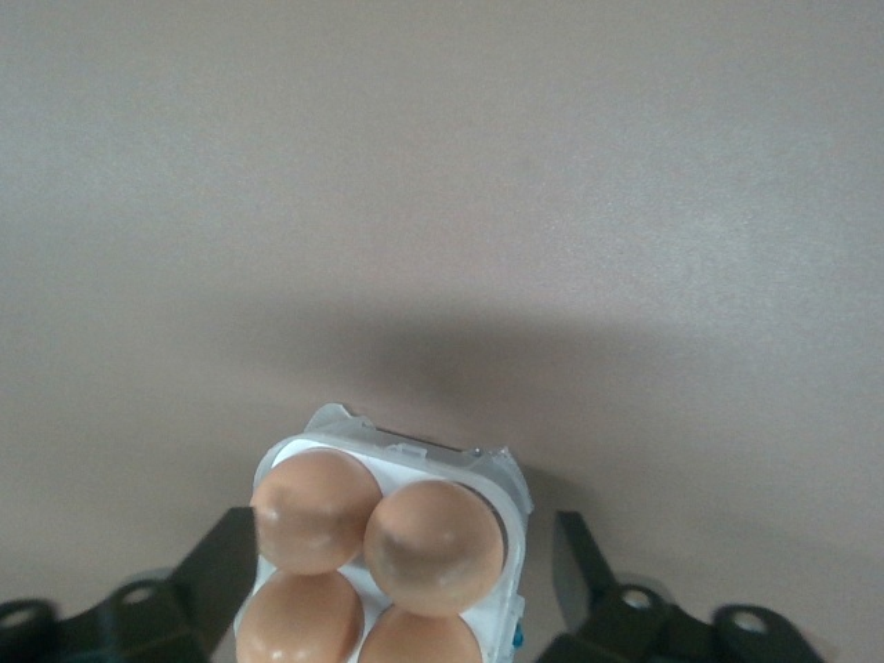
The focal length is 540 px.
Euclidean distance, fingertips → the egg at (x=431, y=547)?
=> About 0.9cm from the egg at (x=431, y=547).
